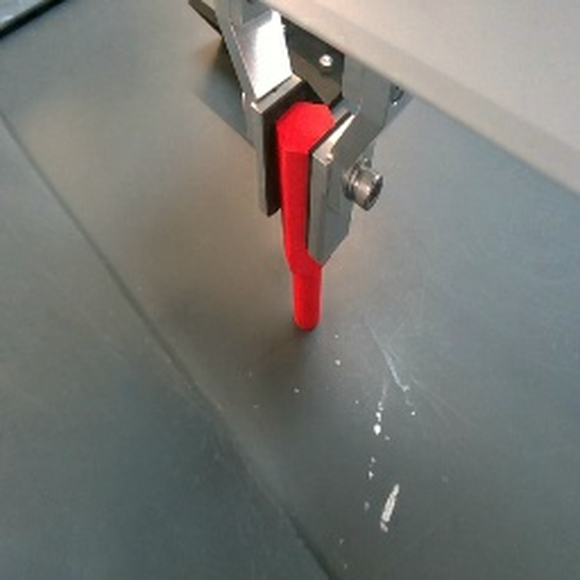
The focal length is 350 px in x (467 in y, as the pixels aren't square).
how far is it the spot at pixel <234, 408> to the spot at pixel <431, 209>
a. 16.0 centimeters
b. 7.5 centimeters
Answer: a
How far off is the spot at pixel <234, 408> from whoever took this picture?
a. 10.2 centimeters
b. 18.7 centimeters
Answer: b
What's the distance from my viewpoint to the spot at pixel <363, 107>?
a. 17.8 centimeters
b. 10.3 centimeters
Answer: b
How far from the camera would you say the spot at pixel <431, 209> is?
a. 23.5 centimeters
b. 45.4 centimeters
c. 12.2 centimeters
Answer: a
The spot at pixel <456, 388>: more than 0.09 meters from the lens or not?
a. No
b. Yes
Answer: b
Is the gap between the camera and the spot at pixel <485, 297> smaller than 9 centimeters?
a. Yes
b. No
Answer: b
